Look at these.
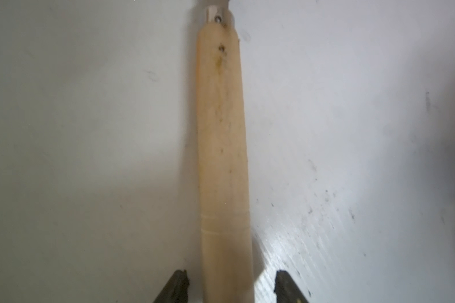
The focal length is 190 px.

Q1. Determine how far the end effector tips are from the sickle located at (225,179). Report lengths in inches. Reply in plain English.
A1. From the end effector fingertips to the sickle located at (225,179) it is 1.9 in.

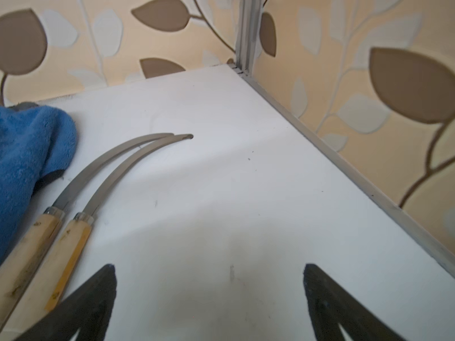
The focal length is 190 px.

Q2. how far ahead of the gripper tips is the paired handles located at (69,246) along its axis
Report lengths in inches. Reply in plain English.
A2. Counting only the direction the gripper points, the paired handles located at (69,246) are ahead of the jaw tips by 2.4 in.

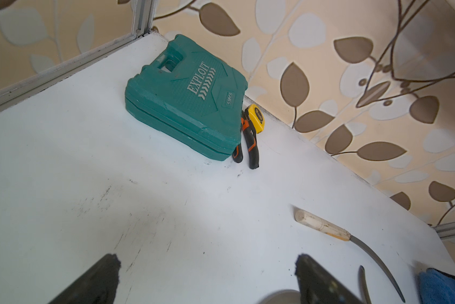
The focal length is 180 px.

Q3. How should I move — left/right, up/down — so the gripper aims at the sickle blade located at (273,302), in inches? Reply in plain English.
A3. In the plane at right angles to the fingers, the tool must move to align with the sickle blade located at (273,302) by 3.5 in right and 7.0 in down.

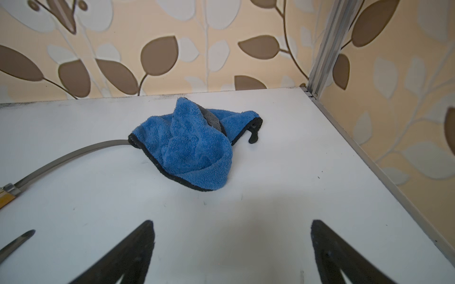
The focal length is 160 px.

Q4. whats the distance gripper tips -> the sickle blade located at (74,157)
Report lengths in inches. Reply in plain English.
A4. The sickle blade located at (74,157) sits 13.1 in from the gripper's fingertips.

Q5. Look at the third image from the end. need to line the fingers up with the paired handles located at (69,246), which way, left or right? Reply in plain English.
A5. To line up with the paired handles located at (69,246), the gripper must shift left.

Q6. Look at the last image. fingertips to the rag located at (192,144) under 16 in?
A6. Yes.

